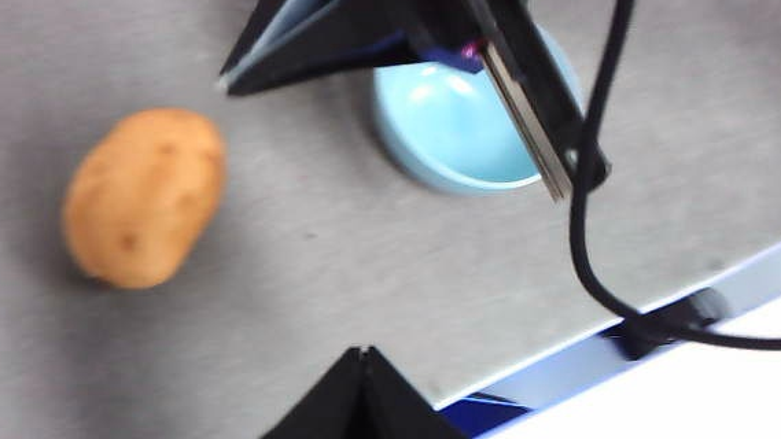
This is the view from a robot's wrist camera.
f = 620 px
**Question:** Is the gripper located right or left of the orange-brown potato at (143, 196) in the camera view?
**Answer:** Right.

**Question:** In this wrist-camera shot, is the blue bowl at (461, 133) to the right or the left of the orange-brown potato at (143, 196)?
**Answer:** Right.

**Question:** moving the gripper 70 cm forward: do the fingertips end up past the blue bowl at (461, 133)? Yes or no?
**Answer:** Yes.

